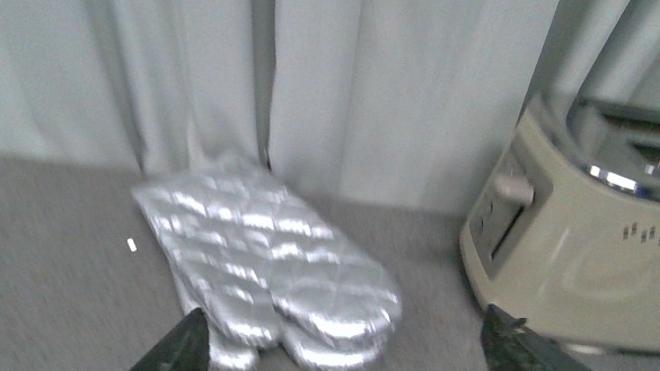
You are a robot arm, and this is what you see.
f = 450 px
Say how far the tool tip is from the toaster.
a. 78.2cm
b. 19.4cm
c. 49.2cm
d. 30.9cm
d
